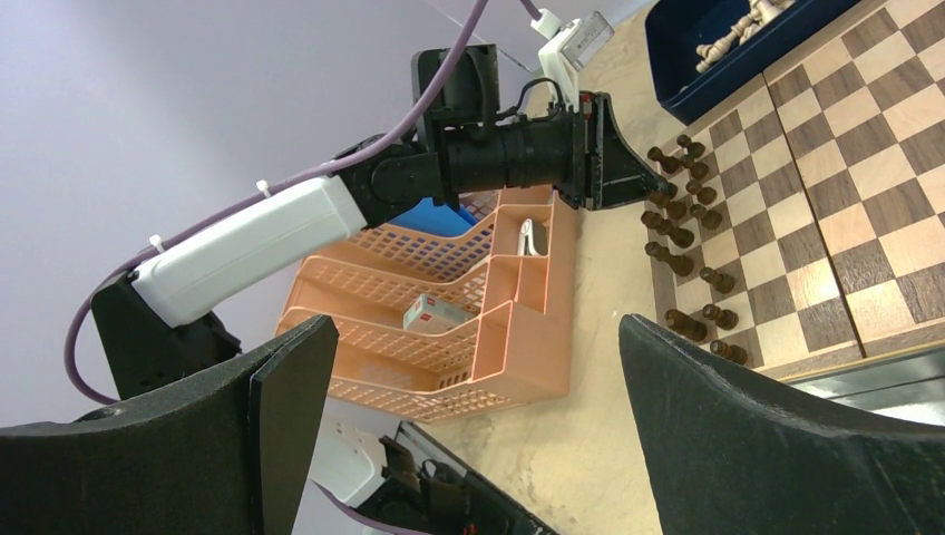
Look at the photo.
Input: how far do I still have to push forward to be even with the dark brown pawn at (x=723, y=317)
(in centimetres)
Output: 11.8
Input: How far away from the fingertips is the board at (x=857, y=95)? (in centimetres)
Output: 37.1
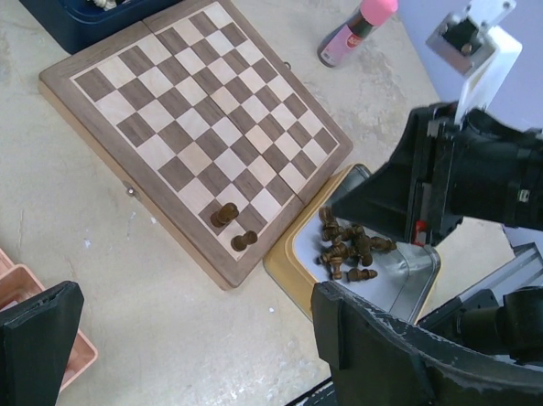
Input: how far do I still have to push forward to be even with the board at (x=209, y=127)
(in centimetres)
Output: 30.1
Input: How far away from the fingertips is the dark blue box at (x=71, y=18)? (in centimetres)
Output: 35.2
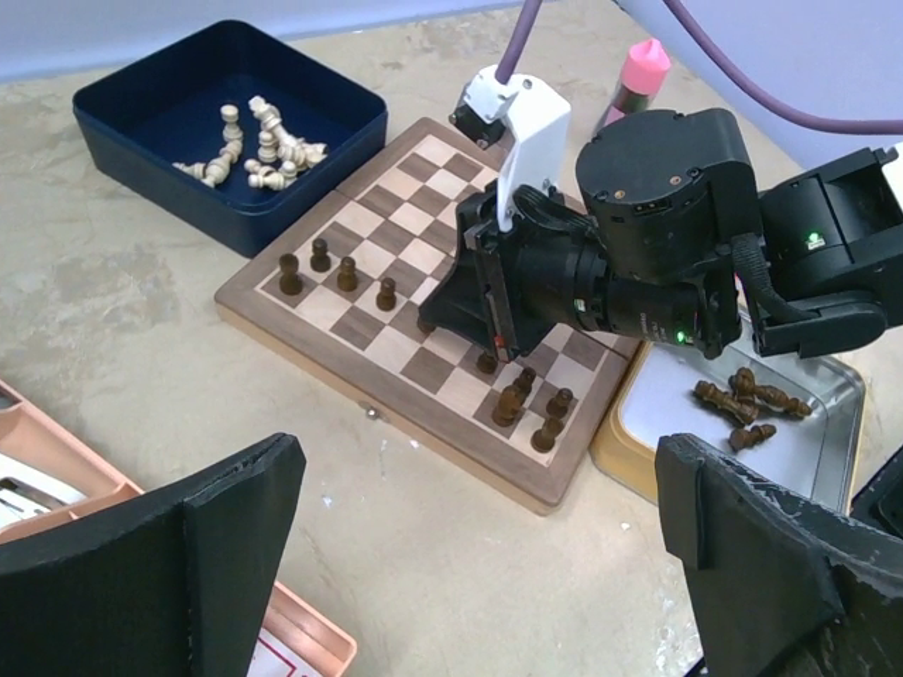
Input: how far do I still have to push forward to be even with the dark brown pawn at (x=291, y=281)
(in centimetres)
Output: 25.0
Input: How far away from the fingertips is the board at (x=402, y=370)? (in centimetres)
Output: 30.1
